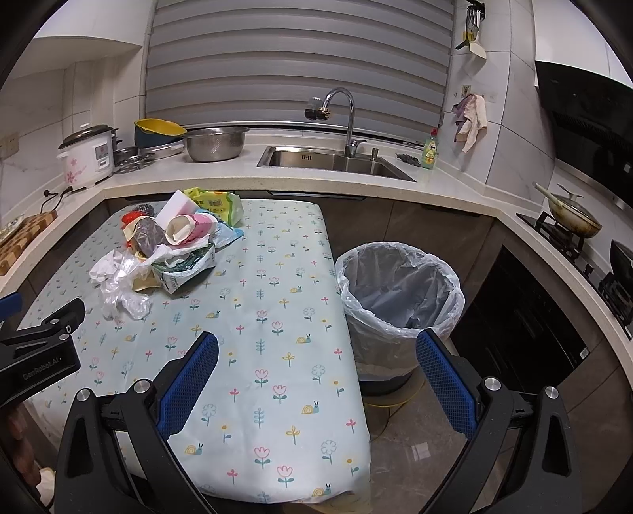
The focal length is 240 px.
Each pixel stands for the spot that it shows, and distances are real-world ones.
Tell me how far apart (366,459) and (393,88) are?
145.8 cm

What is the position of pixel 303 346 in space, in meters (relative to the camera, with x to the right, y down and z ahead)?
(-0.019, 0.105, 0.307)

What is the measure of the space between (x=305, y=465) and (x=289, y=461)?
1.7 centimetres

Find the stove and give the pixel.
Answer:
(574,233)

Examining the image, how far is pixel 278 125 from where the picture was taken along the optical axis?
3.610 feet

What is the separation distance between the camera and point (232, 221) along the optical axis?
20.48 inches

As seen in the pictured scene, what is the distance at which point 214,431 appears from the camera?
199mm

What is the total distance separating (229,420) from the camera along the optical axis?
0.212m

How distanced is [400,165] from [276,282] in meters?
0.926

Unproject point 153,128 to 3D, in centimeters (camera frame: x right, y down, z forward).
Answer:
(-82.7, -68.7, 87.8)

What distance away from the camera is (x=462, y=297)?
1.327 ft

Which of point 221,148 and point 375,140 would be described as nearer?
point 221,148

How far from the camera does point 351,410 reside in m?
0.241

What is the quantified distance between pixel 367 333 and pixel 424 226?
0.616 metres

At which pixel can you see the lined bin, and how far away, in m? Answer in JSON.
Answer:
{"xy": [400, 293], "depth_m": 0.573}

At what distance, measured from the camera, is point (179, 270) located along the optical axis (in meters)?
0.347

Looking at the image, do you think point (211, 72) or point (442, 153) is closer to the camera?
point (211, 72)

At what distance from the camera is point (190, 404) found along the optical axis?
75 mm

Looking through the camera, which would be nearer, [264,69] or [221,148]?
[221,148]
